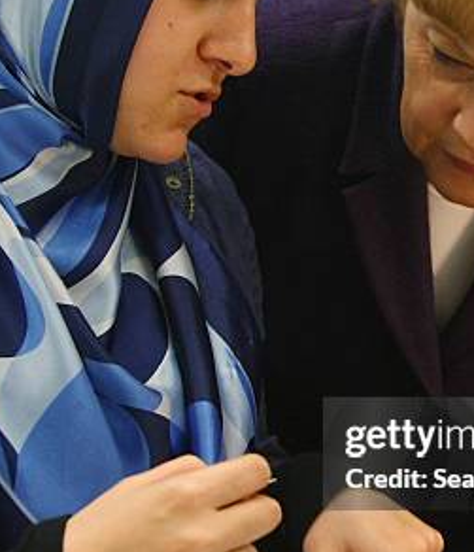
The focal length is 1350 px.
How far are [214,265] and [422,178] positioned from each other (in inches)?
9.4

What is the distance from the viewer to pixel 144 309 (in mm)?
1008

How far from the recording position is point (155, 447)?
961 millimetres

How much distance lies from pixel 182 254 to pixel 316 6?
342 mm

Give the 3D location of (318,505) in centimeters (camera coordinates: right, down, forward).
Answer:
(6, 17, 100)

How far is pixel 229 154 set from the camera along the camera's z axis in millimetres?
1260

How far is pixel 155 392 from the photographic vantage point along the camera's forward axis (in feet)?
3.19

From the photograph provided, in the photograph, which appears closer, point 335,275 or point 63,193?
point 63,193

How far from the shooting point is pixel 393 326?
3.93ft

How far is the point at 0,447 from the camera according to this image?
35.2 inches

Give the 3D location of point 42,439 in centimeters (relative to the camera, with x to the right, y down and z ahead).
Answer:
(-13, 11, 91)

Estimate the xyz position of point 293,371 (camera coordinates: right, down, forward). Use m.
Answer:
(0.05, 0.09, 1.24)

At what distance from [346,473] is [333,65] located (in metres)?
0.38

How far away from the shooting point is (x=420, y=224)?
1.20 meters

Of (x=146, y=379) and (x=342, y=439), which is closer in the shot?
(x=146, y=379)

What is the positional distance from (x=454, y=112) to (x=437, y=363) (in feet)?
0.79

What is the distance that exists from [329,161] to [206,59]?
1.00 feet

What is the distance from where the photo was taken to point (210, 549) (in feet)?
2.50

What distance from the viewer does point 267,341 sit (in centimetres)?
123

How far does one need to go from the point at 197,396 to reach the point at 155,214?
0.49ft

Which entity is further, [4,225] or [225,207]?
[225,207]
